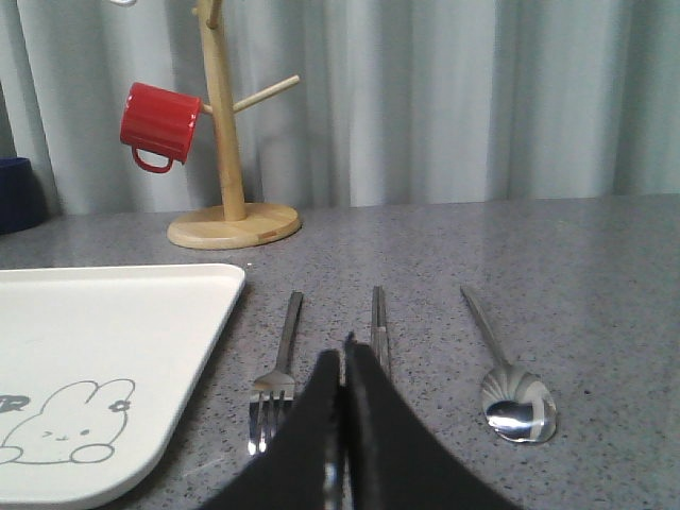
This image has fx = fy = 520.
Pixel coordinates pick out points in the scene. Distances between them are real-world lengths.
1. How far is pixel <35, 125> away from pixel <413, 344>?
About 58.8 cm.
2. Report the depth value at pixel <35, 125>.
About 67.5 cm.
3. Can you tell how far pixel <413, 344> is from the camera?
About 34.6 cm.
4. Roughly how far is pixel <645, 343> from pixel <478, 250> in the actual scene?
About 19.0 cm.
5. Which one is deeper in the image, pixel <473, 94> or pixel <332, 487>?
Pixel <473, 94>.
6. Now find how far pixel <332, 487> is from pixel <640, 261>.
About 48.0 cm.
